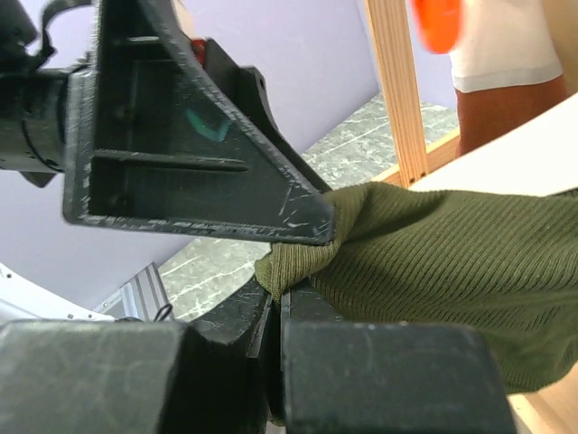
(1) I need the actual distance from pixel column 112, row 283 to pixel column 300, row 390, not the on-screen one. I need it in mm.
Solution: Best guess: 888 mm.
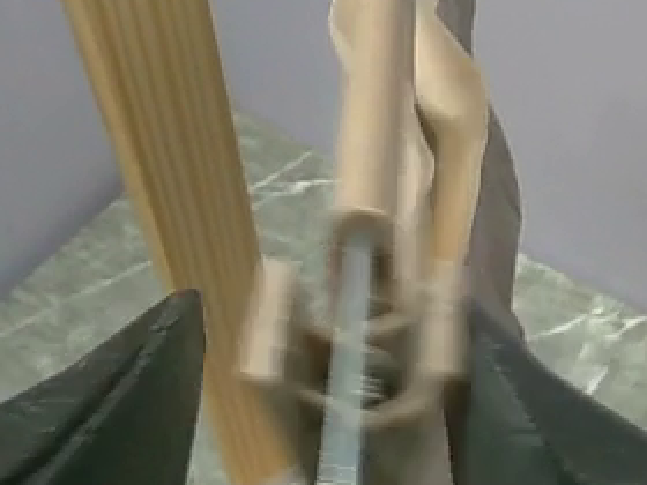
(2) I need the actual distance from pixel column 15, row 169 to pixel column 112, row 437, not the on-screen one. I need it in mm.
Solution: Best guess: 705 mm.
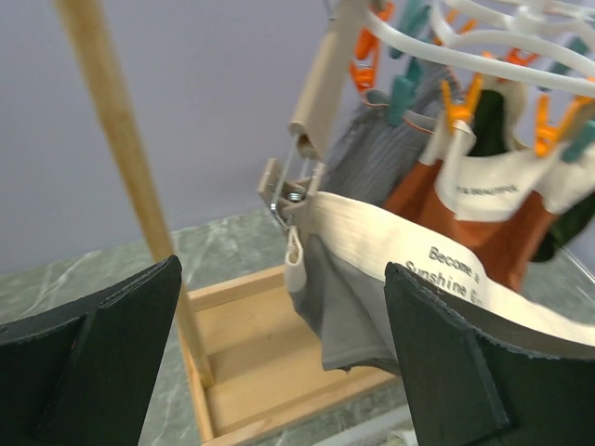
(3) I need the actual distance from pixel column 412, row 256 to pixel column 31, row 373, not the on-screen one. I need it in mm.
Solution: Best guess: 165 mm.
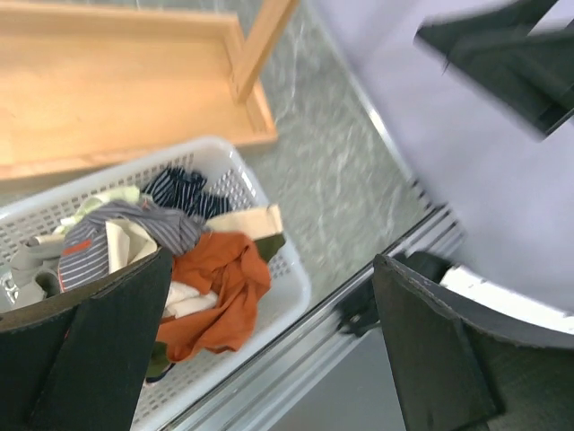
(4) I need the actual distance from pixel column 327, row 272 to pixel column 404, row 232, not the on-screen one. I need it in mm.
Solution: Best guess: 215 mm.
